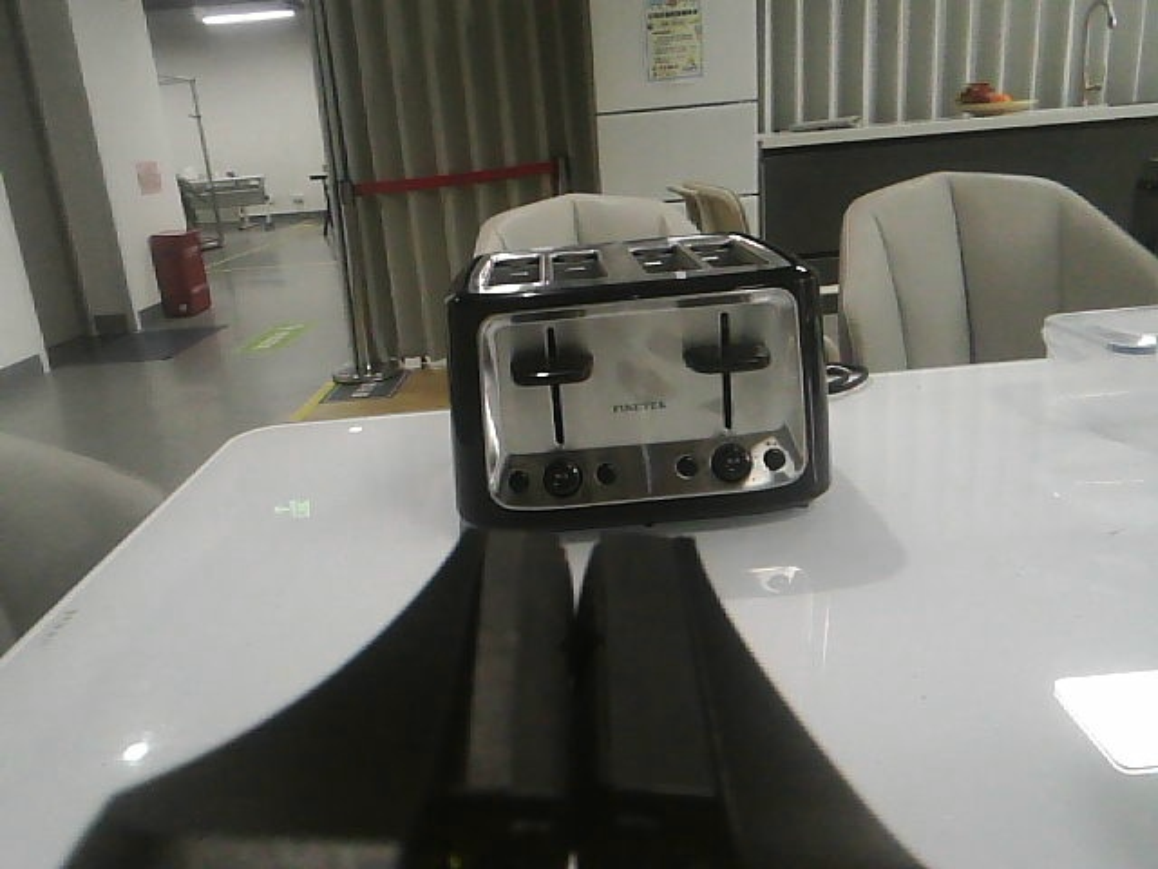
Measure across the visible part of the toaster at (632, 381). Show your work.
Real size: about 25.1 cm
Opposite edges: (450, 396), (822, 367)
Size in pixels = sqrt((822 - 450)^2 + (396 - 367)^2) = 373 px
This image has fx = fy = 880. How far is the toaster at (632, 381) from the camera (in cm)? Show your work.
Depth = focal length * real size / size in pixels = 880 * 25.1 / 373 = 59.2 cm
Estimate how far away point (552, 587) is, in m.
0.105
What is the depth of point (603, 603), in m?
0.099
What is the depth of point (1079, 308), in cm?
134.8
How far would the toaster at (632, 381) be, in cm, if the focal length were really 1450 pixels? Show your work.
Depth = focal length * real size / size in pixels = 1450 * 25.1 / 373 = 97.6 cm
